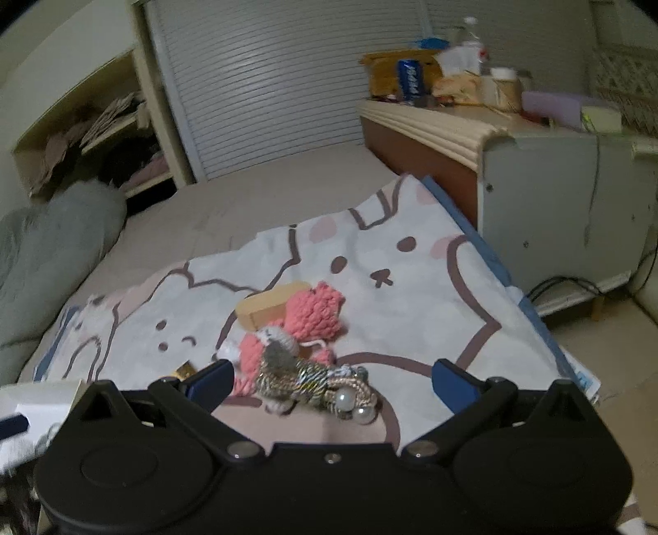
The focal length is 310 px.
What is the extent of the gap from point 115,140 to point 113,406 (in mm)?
1478

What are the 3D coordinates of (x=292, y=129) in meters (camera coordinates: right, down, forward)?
(-0.147, -0.530, 0.935)

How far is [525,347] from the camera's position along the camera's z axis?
0.683 feet

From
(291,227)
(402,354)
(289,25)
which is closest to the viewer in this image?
(402,354)

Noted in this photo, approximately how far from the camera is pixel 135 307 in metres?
0.441

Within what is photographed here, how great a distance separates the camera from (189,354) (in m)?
0.329

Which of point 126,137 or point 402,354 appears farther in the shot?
point 126,137

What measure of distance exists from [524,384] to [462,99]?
0.571m

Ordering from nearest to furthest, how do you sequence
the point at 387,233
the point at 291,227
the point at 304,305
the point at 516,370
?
the point at 516,370, the point at 304,305, the point at 387,233, the point at 291,227

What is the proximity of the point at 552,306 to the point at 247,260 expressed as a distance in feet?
1.542

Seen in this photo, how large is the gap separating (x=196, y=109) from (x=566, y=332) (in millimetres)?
1221

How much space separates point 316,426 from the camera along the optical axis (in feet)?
0.750

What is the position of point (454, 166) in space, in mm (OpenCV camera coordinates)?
(139, -140, 322)

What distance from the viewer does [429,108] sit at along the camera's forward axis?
486 mm

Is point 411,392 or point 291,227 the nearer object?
point 411,392

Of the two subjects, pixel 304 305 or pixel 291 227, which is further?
pixel 291 227

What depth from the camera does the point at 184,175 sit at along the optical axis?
0.951 meters

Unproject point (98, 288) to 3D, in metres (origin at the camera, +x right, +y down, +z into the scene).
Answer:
(-0.576, 0.006, 0.578)

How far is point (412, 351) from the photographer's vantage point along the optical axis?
0.259 metres

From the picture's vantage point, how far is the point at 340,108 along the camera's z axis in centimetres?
90.3

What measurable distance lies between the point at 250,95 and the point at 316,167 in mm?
390

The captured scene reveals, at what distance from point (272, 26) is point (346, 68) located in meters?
0.296

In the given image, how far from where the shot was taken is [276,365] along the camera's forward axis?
21.5cm
